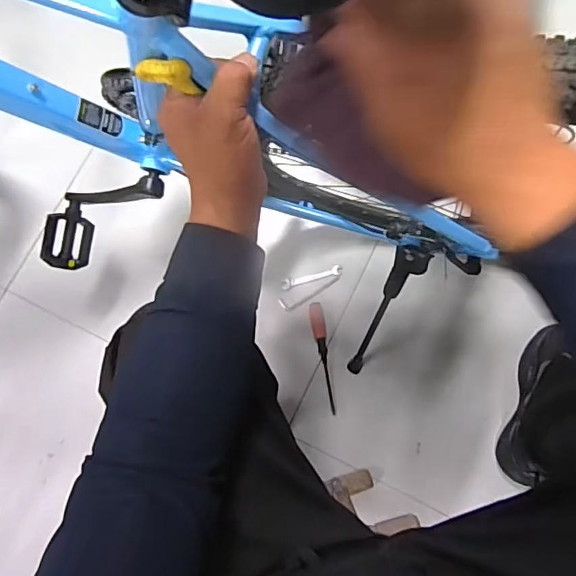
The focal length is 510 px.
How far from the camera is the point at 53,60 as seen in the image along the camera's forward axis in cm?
106.4

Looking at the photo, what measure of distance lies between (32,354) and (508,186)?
93.4 cm

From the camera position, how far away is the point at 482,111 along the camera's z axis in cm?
24.0

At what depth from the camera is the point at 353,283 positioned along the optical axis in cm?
96.8

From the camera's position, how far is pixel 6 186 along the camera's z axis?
1.00 metres

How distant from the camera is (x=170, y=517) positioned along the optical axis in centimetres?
34.1

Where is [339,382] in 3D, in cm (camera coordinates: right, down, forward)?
(9.3, 17.2, 92.9)

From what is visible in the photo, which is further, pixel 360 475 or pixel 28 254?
pixel 28 254

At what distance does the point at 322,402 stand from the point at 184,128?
653mm

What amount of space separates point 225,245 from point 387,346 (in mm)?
592

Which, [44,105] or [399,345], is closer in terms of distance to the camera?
[44,105]

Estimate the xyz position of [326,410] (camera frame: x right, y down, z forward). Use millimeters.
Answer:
(70, 221, 918)

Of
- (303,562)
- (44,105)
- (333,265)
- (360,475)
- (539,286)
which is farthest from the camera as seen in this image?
(333,265)

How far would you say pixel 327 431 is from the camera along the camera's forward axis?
90.9 centimetres

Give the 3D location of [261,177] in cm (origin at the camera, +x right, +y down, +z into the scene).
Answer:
(-2.1, -8.7, 40.3)

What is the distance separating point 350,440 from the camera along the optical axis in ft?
2.97

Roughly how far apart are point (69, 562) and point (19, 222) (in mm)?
837

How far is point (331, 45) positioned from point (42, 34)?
1.12m

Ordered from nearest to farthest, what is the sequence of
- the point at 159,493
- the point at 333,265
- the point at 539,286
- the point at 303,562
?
the point at 539,286 → the point at 159,493 → the point at 303,562 → the point at 333,265

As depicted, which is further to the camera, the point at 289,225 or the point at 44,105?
the point at 289,225

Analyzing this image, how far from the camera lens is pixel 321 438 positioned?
2.974 feet

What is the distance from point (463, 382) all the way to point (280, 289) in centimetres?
37.8

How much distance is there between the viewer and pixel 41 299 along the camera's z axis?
3.168 ft
